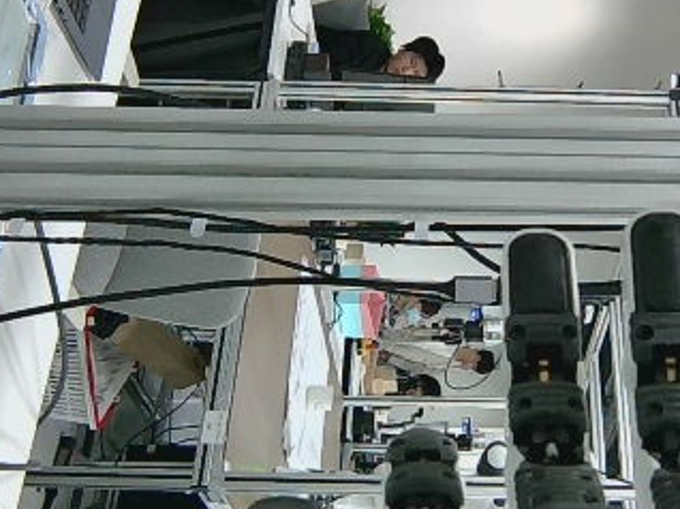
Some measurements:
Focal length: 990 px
**Question:** closer to camera: pixel (567, 364) or pixel (210, 131)?
**Answer:** Pixel (567, 364).

**Question:** Can you measure pixel (567, 364) to pixel (557, 125)? Roughly is fine.
**Answer:** 0.36 m.

**Question:** depth from camera for pixel (557, 125)
Roughly is fine.
**Answer:** 0.56 m.

